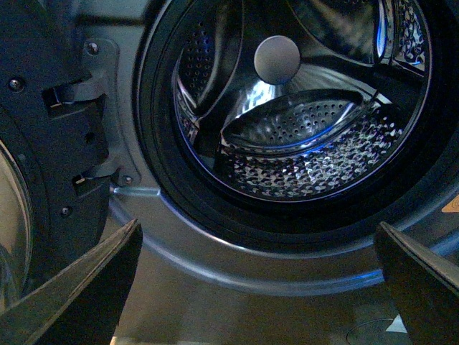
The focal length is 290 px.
Relative to my fingertips, how far to the side is the sticker at (452, 208)? -> right: 267 mm
In the direction the gripper is pointing, how far off is the sticker at (452, 208)? -> 206 mm
